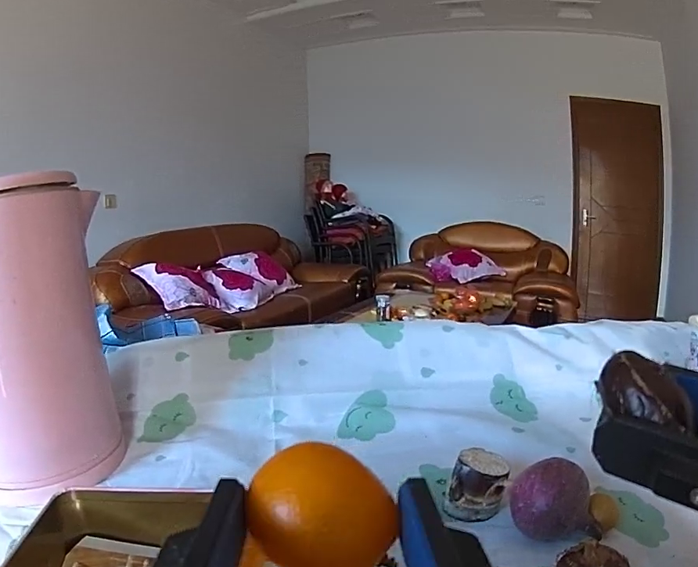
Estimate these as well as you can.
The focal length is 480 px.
How far into the scene is pixel 592,46, counting from the camera?
1: 3.69 m 2: 6.69 m 3: 2.04 m 4: 12.12 m
1
How far into the scene is pixel 618,121, counting from the camera?
1: 3.72 m 2: 2.52 m 3: 5.48 m 4: 1.71 m
1
How far into the scene is pixel 261,290, counting from the camera?
1: 2.88 m 2: 5.99 m 3: 1.39 m
1
How far into the scene is pixel 566,359, counting from the camera?
1: 0.46 m 2: 0.86 m
1
How far into the scene is pixel 23,47, counting from the camera?
1: 1.24 m 2: 2.00 m 3: 3.21 m
2
How far into the scene is pixel 613,443, counting from the camera?
1: 0.06 m 2: 0.12 m
2
